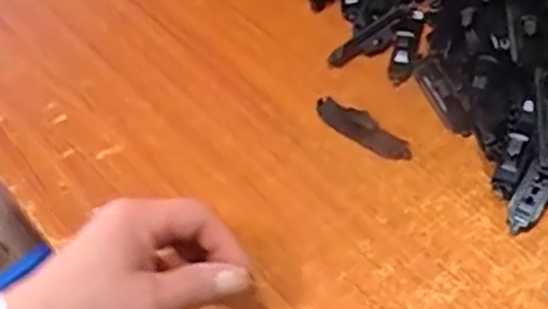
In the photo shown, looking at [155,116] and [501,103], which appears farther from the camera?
[155,116]

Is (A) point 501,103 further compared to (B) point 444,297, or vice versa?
(A) point 501,103

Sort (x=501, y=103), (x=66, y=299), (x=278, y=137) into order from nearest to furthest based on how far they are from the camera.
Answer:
(x=66, y=299)
(x=501, y=103)
(x=278, y=137)

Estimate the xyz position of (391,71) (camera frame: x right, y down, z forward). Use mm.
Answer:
(92, -65, 577)

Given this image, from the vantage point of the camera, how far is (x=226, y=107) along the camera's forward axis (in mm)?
582

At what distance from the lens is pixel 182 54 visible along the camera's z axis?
2.035 feet

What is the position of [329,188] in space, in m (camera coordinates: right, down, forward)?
(0.039, 0.024, 0.522)

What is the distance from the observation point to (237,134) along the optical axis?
0.568m

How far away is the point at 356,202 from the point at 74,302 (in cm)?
20.5

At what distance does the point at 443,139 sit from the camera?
53.0 cm

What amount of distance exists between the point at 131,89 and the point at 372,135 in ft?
0.670

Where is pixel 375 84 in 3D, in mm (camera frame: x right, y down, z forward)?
(80, -55, 579)

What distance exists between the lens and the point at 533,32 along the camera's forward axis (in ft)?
1.679

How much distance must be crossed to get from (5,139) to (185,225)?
0.788 ft

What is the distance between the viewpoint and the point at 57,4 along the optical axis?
2.281 feet

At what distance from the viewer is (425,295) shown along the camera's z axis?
0.461 metres

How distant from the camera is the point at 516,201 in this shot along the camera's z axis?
0.477m

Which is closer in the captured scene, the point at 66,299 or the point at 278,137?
the point at 66,299

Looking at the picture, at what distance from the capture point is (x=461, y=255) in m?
0.473

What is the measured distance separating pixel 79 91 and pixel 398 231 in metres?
0.289

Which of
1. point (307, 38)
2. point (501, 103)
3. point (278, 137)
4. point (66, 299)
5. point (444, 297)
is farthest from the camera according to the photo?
point (307, 38)

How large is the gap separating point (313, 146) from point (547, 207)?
0.173 metres

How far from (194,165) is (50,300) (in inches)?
7.61
